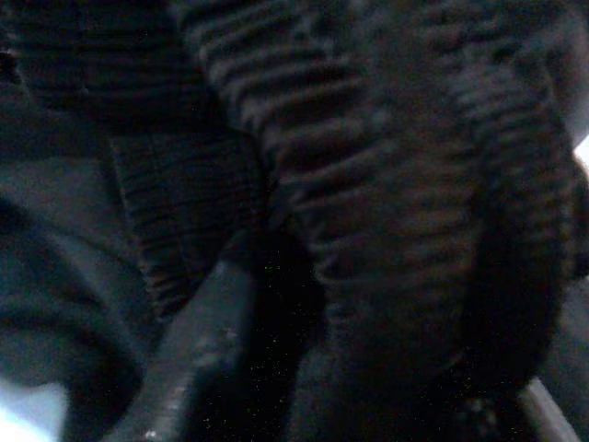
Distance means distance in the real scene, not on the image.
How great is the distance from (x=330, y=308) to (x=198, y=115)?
0.049 metres

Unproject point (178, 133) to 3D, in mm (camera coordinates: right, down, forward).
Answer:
(-27, -19, 84)

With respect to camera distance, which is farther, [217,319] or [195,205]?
[195,205]

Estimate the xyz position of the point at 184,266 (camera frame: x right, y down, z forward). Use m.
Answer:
(-0.027, 0.012, 0.091)

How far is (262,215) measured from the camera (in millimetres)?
82

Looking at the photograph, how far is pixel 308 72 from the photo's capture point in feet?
0.197

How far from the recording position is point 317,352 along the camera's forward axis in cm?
6.3

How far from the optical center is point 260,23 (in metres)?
0.063

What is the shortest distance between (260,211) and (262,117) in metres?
0.026

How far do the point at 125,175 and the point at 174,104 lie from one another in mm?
21

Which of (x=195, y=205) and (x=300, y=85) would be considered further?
(x=195, y=205)

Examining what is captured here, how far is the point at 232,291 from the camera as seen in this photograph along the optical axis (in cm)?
6.4

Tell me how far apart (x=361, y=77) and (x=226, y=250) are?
0.141ft

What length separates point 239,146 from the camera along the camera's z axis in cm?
8.1

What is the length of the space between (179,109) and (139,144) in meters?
0.014

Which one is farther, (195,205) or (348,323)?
(195,205)

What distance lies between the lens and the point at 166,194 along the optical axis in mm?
90

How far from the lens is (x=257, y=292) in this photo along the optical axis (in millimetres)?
65

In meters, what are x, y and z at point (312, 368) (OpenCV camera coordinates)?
(0.003, 0.025, 0.063)

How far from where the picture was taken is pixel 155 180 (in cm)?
9.0

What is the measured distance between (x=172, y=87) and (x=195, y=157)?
0.016m
